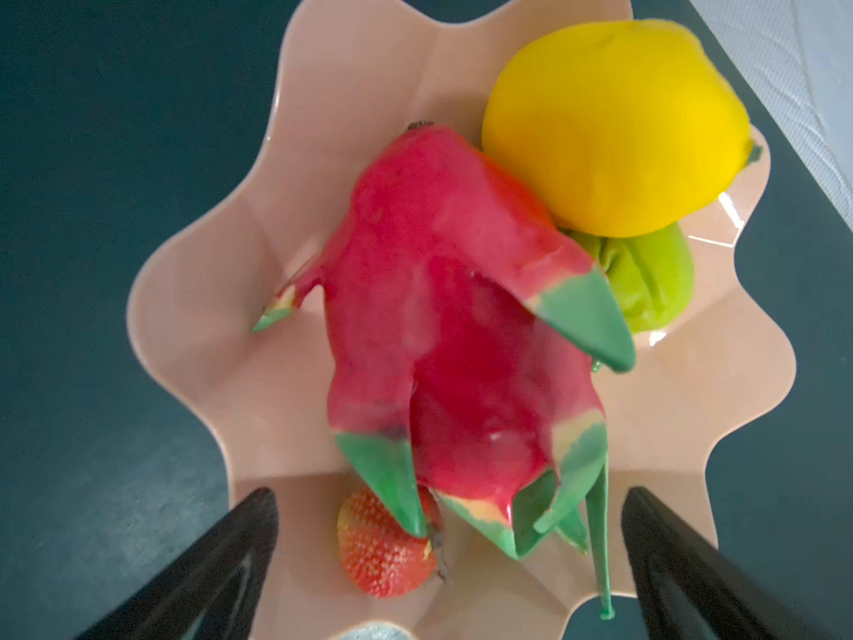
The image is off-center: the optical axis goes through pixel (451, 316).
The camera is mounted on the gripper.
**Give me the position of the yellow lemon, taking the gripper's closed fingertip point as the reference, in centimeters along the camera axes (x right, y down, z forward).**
(4.8, -10.0, 0.7)

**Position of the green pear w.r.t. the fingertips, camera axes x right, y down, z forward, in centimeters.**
(7.6, -6.3, 4.0)

